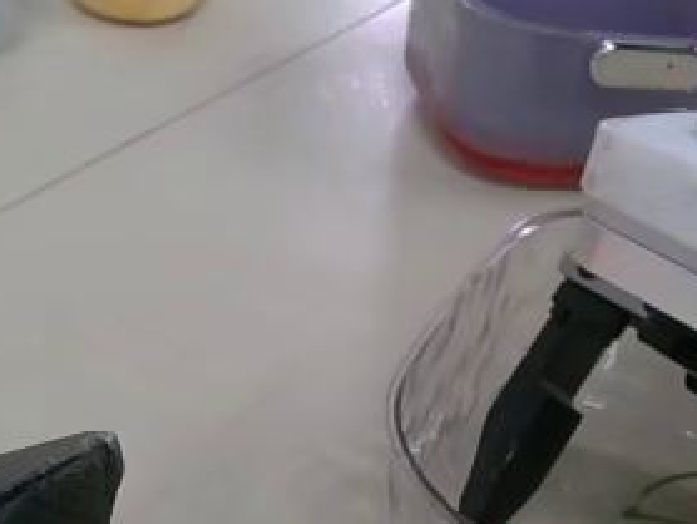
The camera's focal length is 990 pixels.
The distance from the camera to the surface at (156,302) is 348 millimeters.
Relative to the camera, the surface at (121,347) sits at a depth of 324 millimeters.
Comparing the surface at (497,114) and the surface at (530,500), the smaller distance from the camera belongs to the surface at (530,500).
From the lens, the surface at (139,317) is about 338 millimeters away.
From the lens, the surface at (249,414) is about 301 millimeters away.
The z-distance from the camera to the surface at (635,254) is 185 millimeters.
